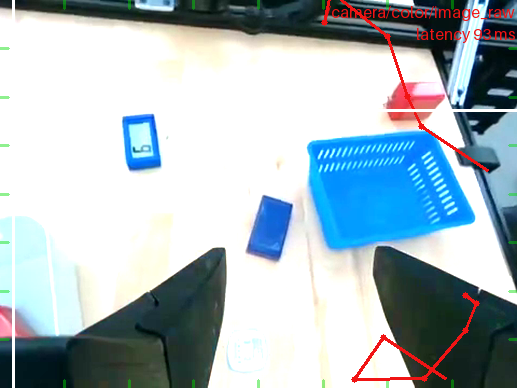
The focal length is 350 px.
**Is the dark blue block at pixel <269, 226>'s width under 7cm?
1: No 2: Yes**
2

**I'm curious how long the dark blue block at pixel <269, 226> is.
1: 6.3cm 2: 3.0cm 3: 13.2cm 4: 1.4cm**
1

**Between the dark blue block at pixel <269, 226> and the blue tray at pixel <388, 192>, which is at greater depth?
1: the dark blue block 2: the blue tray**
2

